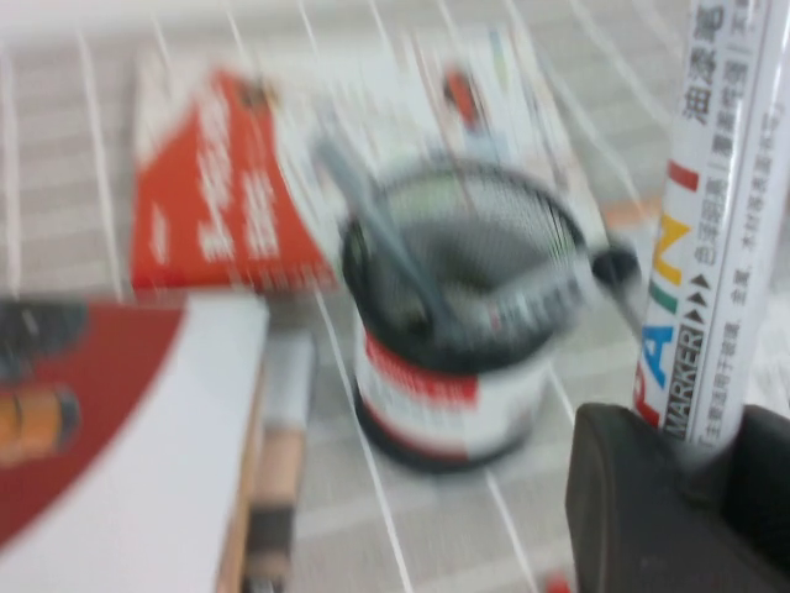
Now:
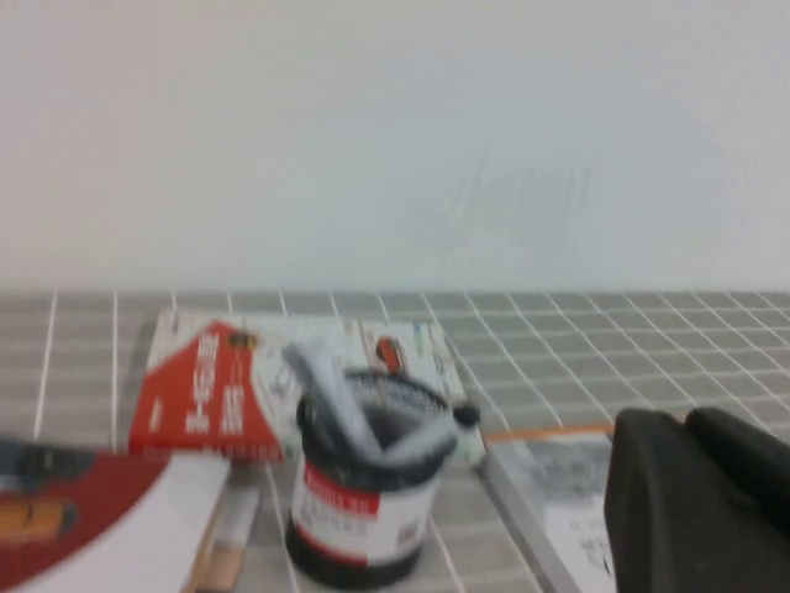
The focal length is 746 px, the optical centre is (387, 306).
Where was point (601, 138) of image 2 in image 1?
out of view
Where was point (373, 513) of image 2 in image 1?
[470, 400]
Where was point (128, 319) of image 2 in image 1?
[103, 76]
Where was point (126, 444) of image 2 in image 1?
[129, 283]
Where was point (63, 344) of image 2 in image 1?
[23, 129]
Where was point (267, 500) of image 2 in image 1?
[324, 348]
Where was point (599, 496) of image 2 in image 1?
[770, 296]
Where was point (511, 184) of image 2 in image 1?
out of view
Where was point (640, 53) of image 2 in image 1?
out of view
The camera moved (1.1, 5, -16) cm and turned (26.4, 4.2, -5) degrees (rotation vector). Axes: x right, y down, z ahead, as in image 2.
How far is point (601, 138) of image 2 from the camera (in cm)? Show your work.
In image 1: out of view, so can't triangulate
Estimated depth ≈ 71.3 cm
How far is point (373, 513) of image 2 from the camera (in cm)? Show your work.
In image 1: (470, 400)
Lens distortion: small
Without the rotation = (470, 400) rotated by (-26.4, -4.2, 5) degrees = (397, 805)
Disparity in y = 805 - 513 = 292 px
Pixels from centre = 805 - 306 = 499 px
Depth = (focal length × move down - pixels from centre × move ahead) / disparity = (746 × 5 - 499 × (-16)) / 292 = (3730 - (-7984)) / 292 = 11714 / 292 = 40.1 cm
